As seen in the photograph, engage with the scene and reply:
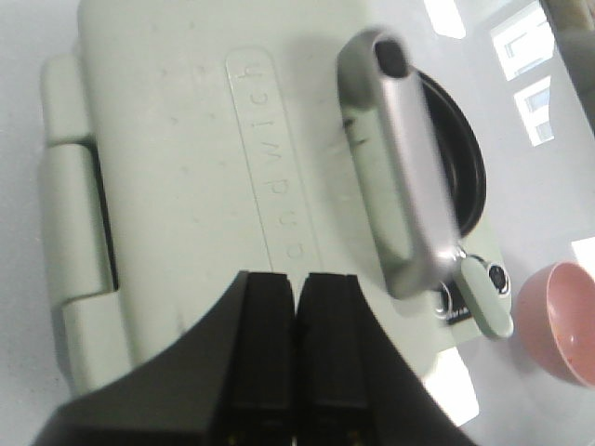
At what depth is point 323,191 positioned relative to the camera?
0.25 m

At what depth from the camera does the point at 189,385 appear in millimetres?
71

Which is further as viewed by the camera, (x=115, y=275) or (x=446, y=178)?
(x=446, y=178)

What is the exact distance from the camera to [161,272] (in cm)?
21.1

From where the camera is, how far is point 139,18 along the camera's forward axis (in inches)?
9.37

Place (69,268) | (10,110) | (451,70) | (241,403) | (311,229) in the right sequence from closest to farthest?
(241,403), (69,268), (311,229), (10,110), (451,70)

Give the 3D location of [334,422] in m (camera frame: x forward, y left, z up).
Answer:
(0.072, -0.006, -0.034)

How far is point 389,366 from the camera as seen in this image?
0.08 meters

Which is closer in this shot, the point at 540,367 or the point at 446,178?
the point at 446,178

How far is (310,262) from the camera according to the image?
0.785ft

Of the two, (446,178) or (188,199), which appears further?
(446,178)

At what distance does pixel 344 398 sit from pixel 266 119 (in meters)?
0.19

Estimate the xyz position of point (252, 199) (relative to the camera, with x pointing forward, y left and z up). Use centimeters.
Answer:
(23.5, 2.4, 0.2)

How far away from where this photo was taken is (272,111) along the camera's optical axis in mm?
251

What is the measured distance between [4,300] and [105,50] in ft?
0.50

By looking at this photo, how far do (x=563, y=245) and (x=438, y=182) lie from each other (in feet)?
1.65

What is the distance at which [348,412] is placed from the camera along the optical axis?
0.233 ft

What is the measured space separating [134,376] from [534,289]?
0.50 metres

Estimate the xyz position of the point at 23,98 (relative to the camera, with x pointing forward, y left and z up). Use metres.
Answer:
(0.298, 0.178, 0.068)

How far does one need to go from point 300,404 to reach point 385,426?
0.052 ft

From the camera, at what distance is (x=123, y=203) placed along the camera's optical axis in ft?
0.72

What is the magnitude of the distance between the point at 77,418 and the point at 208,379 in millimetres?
19

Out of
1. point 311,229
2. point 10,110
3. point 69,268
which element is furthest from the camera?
point 10,110
